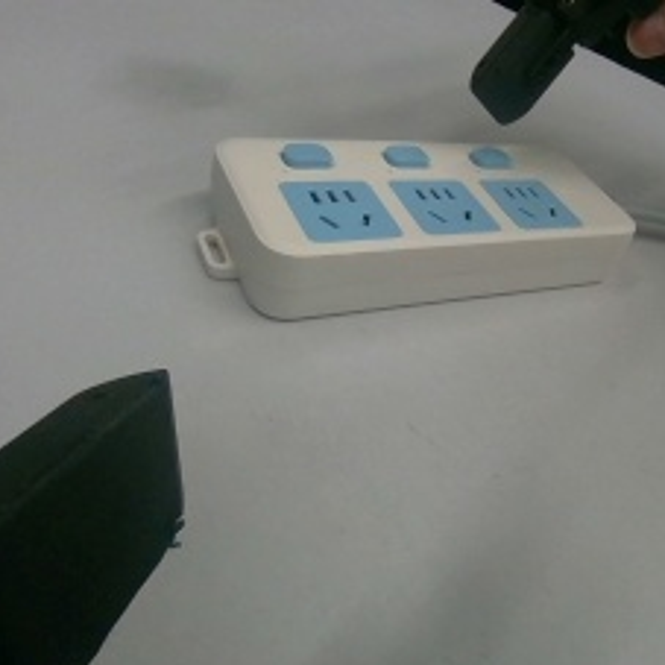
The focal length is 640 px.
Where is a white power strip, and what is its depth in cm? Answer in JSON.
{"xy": [367, 227], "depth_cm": 21.4}
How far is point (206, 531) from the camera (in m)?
0.153
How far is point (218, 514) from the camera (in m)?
0.158
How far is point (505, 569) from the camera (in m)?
0.168
